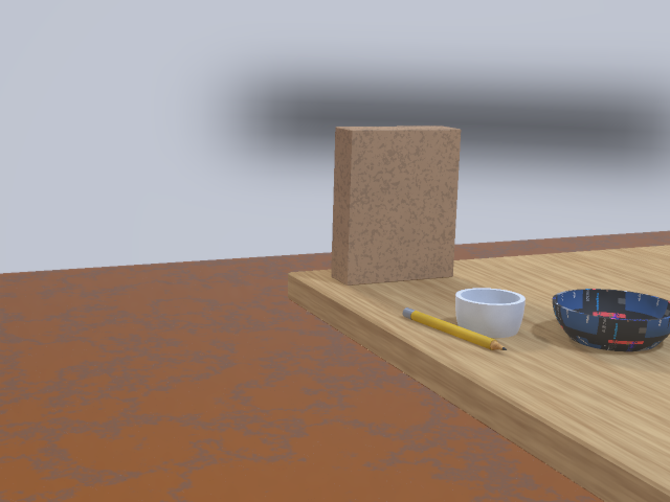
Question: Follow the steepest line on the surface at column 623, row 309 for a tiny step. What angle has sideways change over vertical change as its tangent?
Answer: 27°

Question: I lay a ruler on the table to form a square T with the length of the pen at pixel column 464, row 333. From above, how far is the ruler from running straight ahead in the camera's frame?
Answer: 56°

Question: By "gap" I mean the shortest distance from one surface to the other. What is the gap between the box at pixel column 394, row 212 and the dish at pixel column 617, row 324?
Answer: 18.9 cm

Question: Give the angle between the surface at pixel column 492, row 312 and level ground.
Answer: 88°

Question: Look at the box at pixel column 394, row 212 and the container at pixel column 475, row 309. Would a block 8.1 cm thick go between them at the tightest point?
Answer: yes

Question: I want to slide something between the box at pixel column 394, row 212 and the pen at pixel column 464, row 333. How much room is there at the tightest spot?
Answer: 12.2 cm

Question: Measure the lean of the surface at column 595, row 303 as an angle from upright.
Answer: 23°

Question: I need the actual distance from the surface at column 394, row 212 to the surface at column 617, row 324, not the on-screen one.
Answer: 28.9 cm

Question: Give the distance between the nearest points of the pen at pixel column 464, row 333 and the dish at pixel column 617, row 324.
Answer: 6.2 cm

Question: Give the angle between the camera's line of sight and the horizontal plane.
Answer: 12°

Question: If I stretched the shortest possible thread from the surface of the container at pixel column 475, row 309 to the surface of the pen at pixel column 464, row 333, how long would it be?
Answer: 0.7 cm

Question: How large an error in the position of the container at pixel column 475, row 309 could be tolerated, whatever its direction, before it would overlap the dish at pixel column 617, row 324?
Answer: 2.2 cm

